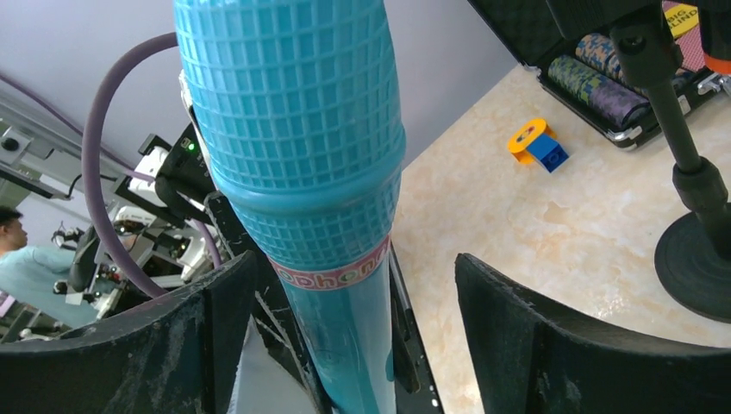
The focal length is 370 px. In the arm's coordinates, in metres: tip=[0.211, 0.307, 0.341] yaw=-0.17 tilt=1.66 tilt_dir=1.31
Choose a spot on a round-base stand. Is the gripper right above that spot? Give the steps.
Round-base stand: at (694, 272)
Where the gripper would land: below the image
Gap right in the image ≈ 0.117 m
Gap up in the image ≈ 0.105 m
Image right, in the arm's axes = (cos(yaw), sin(yaw)) = (cos(-0.17), sin(-0.17)) = (0.986, -0.169)
Image up, in the arm's axes = (-sin(yaw), cos(yaw)) = (0.169, 0.986)
Move = gap right × image right + gap up × image up = 0.117 × (0.986, -0.169) + 0.105 × (0.169, 0.986) = (0.133, 0.084) m
Target = tip + move = (0.211, 0.307) + (0.133, 0.084) = (0.344, 0.391) m
Distance to move = √(0.133² + 0.084²) = 0.157 m
Lined up (within 0.02 m)? 0.157 ≥ 0.02, so no
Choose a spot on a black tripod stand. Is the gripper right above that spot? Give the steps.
Black tripod stand: at (694, 246)
Where the gripper would land: below the image
Gap right in the image ≈ 0.130 m
Gap up in the image ≈ 0.126 m
Image right, in the arm's axes = (cos(yaw), sin(yaw)) = (cos(-0.17), sin(-0.17)) = (0.986, -0.169)
Image up, in the arm's axes = (-sin(yaw), cos(yaw)) = (0.169, 0.986)
Move = gap right × image right + gap up × image up = 0.130 × (0.986, -0.169) + 0.126 × (0.169, 0.986) = (0.149, 0.102) m
Target = tip + move = (0.211, 0.307) + (0.149, 0.102) = (0.360, 0.409) m
Distance to move = √(0.149² + 0.102²) = 0.181 m
Lined up (within 0.02 m)? 0.181 ≥ 0.02, so no
